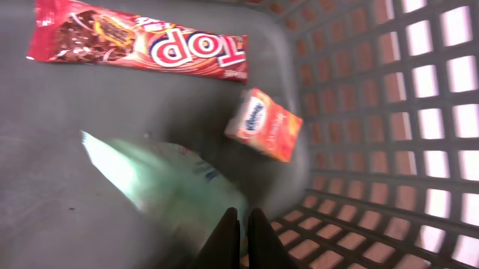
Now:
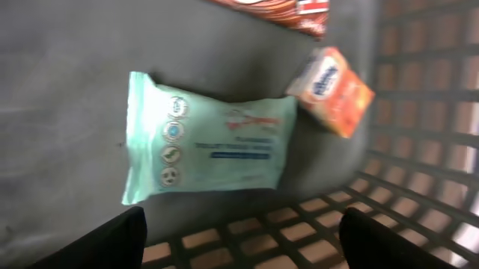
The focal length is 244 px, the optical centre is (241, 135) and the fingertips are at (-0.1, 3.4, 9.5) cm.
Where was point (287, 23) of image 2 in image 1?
[213, 75]
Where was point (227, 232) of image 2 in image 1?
out of view
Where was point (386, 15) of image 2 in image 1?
[297, 54]
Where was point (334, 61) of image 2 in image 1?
[259, 100]
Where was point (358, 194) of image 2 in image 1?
[309, 210]
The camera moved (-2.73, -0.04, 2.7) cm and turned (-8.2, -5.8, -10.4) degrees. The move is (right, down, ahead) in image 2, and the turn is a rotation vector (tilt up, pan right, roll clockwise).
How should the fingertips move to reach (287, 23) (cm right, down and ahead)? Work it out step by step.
Match in image 1: (213, 75)
Lens distortion: small
Without the rotation = (213, 75) rotated by (8.2, 5.8, 10.4) degrees = (252, 35)
Parallax in x = 252 - 287 = -35 px
Pixels from centre = 252 - 241 = 11 px
Depth = (focal length * move right - pixels from centre * move ahead) / parallax = (244 * (-2.73) - 11 * 2.7) / (-35) = (-666.12 - 29.7) / (-35) = -695.82 / (-35) = 19.9 cm
Right of the camera = (x - centre x) * depth / focal length = (287 - 241) * 19.9 / 244 = 3.8 cm
Down from the camera = (y - centre y) * depth / focal length = (23 - 135) * 19.9 / 244 = -9.1 cm
From the fingertips = (right, down, depth) - fingertips = (3.8, -9.1, 19.9) - (-0.1, 3.4, 9.5) = (3.9, -12.5, 10.4) cm
Between the fingers? no
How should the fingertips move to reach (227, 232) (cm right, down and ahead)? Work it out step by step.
Match in image 1: out of view, so can't triangulate
Depth by eye: about 18.8 cm
Right of the camera = (x - centre x) * depth / focal length = (227 - 241) * 18.8 / 244 = -1.1 cm
Down from the camera = (y - centre y) * depth / focal length = (232 - 135) * 18.8 / 244 = 7.5 cm
From the fingertips = (right, down, depth) - fingertips = (-1.1, 7.5, 18.8) - (-0.1, 3.4, 9.5) = (-1.0, 4.1, 9.3) cm
Between the fingers? no
